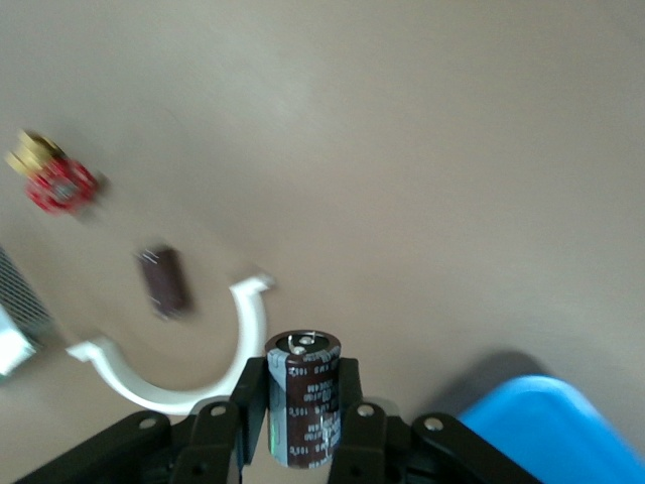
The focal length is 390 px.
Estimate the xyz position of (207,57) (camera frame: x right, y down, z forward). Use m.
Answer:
(-0.103, -0.163, 0.336)

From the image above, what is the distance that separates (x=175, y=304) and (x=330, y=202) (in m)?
0.16

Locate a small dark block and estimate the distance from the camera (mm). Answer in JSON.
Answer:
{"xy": [163, 282], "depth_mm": 340}

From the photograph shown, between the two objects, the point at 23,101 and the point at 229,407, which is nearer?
the point at 229,407

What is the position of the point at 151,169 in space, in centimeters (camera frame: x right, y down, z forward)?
(-15.9, -7.0, 35.5)

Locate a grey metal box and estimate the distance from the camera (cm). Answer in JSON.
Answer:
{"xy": [15, 304], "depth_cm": 36.4}

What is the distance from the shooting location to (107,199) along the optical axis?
364mm

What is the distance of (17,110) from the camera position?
0.36 metres

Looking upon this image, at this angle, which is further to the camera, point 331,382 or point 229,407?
point 331,382

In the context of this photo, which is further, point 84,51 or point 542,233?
point 84,51

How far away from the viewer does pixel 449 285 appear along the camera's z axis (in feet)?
1.09

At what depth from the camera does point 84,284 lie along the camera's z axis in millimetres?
378

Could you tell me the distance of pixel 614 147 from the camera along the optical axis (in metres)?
0.30

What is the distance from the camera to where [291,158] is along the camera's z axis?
33.7 cm

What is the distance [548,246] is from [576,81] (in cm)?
13.0

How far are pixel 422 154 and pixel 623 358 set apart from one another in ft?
0.78

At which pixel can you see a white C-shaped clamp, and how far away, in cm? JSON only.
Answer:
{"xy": [173, 400], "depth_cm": 36.2}

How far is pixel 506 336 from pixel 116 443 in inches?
12.24

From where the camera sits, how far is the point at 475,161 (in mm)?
318

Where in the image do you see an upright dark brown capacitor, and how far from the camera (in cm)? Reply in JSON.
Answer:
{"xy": [303, 403], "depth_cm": 14.3}

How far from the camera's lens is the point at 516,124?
0.31 meters
